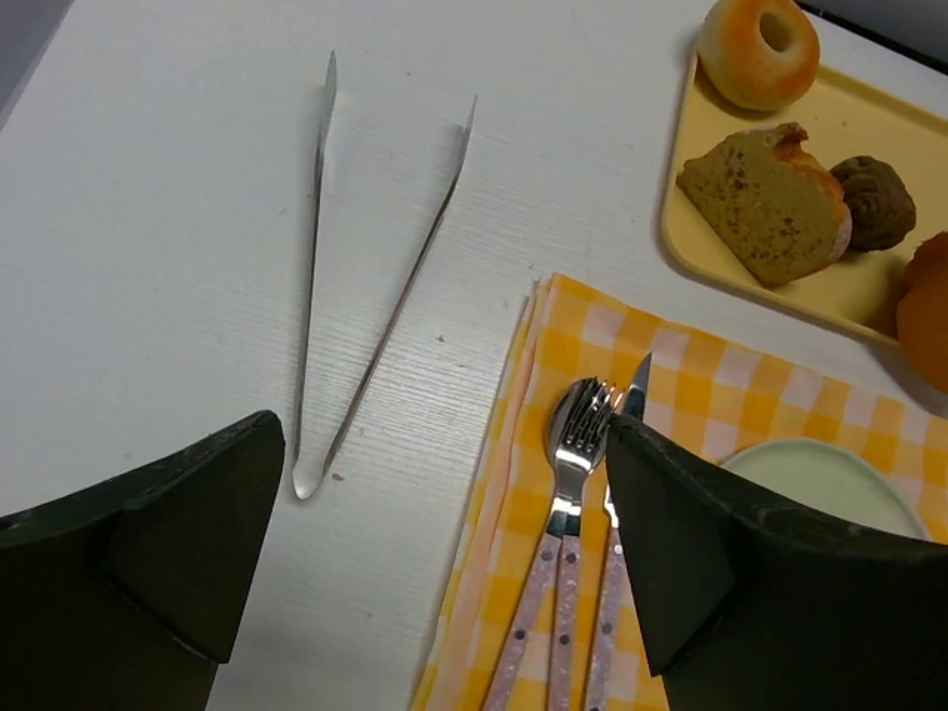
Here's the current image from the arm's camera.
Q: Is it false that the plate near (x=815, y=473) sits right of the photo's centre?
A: no
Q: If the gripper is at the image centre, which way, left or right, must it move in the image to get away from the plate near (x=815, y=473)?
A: left
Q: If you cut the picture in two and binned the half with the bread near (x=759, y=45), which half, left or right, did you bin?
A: right
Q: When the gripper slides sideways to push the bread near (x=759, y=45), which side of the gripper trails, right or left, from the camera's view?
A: left
